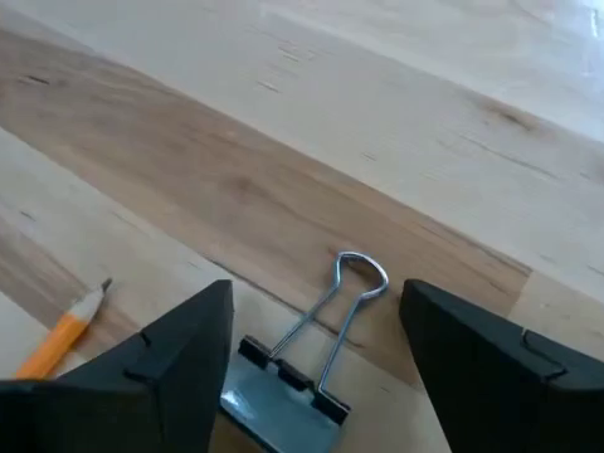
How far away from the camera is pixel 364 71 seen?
4.53 inches

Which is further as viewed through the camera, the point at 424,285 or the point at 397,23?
the point at 397,23

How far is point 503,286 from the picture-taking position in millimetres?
97

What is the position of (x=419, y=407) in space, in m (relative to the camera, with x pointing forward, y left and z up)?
(0.092, -0.026, -0.040)

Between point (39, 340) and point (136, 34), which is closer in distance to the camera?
point (39, 340)

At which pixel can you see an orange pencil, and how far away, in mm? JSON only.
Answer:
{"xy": [66, 332], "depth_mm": 101}

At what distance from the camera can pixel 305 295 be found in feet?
0.329

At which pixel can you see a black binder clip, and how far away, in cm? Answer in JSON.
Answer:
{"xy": [283, 405], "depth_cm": 9.3}

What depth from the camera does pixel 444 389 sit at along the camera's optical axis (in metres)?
0.087

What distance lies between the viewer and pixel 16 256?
10.9 cm

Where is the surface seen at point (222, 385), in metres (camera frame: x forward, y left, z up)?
(0.093, 0.018, -0.037)

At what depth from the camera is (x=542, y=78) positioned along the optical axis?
0.110 meters

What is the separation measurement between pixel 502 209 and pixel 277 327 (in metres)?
0.062

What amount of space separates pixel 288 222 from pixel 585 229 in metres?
0.071

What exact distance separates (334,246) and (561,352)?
52 mm

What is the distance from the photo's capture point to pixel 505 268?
0.098 meters

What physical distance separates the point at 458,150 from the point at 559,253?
0.034 metres

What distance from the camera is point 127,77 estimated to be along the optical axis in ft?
0.398
